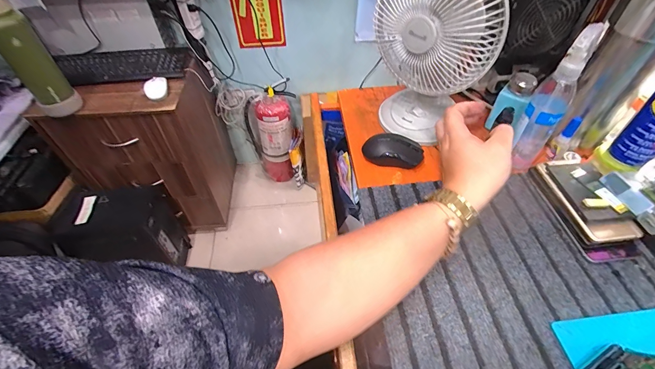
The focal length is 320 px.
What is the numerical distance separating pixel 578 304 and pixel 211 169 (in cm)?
118.1

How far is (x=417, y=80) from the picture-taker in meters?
0.51

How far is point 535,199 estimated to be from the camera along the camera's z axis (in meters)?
0.49

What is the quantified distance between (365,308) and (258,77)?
117.6cm

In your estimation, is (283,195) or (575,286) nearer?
(575,286)

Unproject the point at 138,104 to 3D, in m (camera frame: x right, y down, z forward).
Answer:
(-0.571, -0.241, 0.962)

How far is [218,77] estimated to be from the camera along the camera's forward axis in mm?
1235

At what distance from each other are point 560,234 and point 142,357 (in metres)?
0.51

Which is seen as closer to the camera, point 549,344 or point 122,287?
point 122,287

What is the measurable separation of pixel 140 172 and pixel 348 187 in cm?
84.6

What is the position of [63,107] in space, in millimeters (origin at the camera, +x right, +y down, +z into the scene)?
(-758, -221, 909)

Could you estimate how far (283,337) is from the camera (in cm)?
31.3

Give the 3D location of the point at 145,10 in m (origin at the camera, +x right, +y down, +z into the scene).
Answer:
(-0.605, -0.580, 1.055)

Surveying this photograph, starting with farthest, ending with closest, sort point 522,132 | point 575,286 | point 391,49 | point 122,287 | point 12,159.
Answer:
point 12,159
point 391,49
point 522,132
point 575,286
point 122,287

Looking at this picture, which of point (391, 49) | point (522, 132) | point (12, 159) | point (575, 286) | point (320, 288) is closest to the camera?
point (320, 288)

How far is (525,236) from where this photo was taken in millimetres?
448

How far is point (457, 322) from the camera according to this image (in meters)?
0.38

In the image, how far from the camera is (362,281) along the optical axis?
0.34 metres

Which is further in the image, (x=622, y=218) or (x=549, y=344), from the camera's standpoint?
(x=622, y=218)

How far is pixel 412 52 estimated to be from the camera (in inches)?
18.86

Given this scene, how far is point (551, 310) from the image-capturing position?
0.38 meters

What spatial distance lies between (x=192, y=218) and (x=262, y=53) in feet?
2.37

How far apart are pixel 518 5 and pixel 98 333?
673 millimetres
